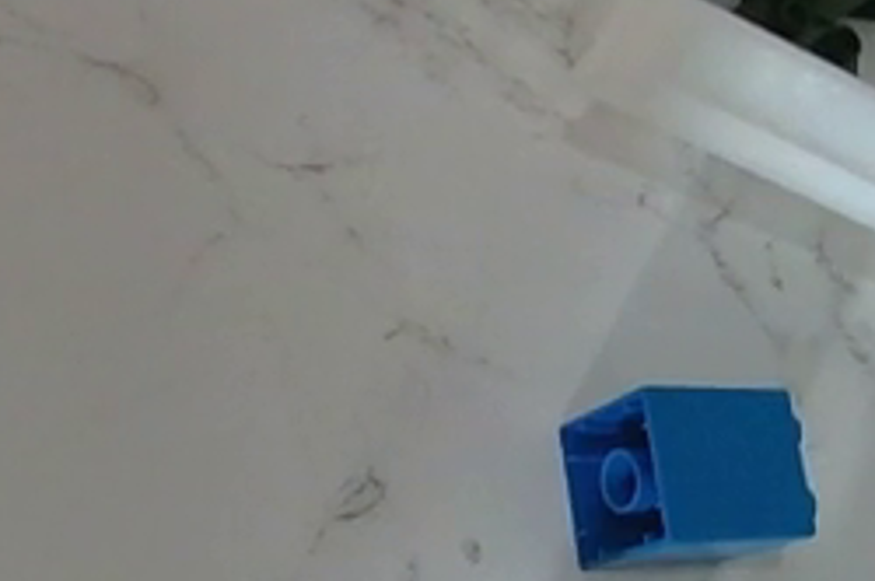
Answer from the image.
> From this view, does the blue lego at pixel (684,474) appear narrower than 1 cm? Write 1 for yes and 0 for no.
0
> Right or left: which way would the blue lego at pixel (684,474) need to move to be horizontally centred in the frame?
left
